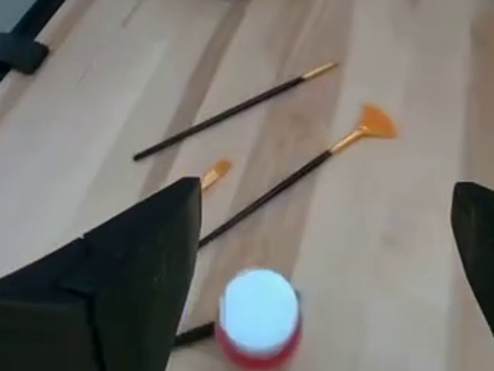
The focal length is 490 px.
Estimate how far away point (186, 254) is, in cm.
9.4
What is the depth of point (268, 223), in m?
0.288
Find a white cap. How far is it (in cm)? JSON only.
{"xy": [259, 319], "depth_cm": 16.5}
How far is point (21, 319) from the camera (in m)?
0.046
